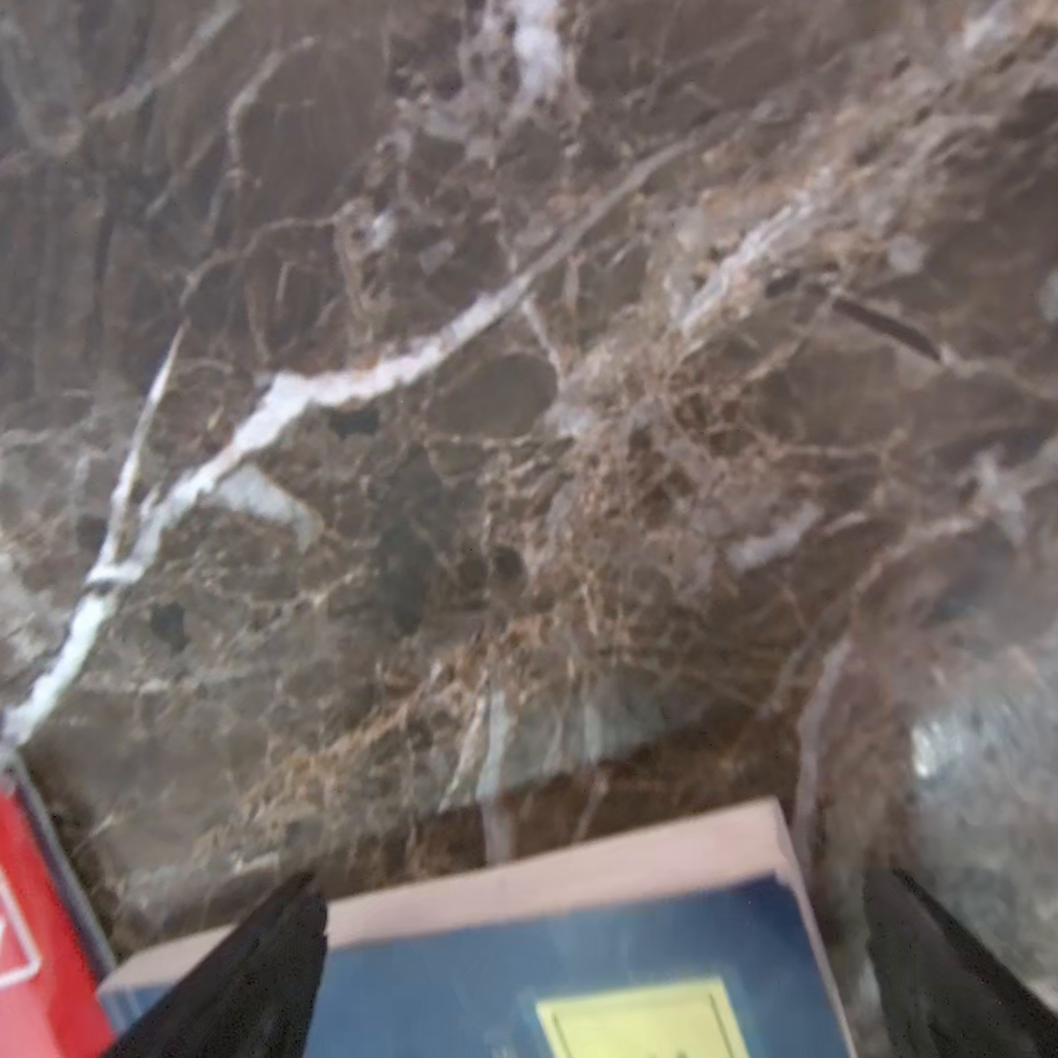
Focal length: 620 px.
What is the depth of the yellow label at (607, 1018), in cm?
9.5
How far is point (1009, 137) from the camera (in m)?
0.083
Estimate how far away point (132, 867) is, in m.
0.120
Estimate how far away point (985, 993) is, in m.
0.066
